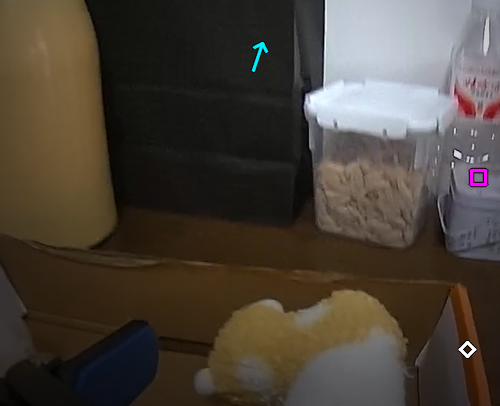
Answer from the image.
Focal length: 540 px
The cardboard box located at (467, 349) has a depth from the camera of 240 mm.
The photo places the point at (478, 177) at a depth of 455 mm.
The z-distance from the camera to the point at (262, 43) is 453 mm.
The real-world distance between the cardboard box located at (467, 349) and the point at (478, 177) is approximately 256 mm.
